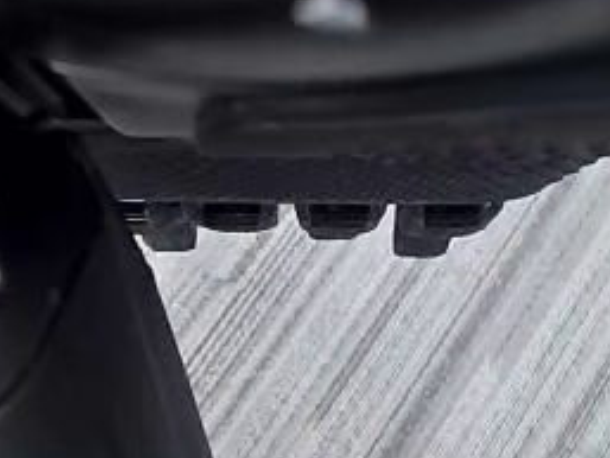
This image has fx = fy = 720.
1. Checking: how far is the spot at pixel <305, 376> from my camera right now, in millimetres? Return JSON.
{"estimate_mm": 644}
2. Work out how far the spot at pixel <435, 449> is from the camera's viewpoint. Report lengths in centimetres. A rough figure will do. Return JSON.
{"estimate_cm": 63}
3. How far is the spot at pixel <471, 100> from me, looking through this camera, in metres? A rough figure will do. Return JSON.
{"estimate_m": 0.06}
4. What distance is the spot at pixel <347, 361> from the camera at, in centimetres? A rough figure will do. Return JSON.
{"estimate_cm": 65}
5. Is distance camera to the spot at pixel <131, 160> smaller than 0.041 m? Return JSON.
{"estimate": false}
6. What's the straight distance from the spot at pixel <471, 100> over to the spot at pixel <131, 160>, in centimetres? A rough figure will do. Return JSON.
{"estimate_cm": 4}
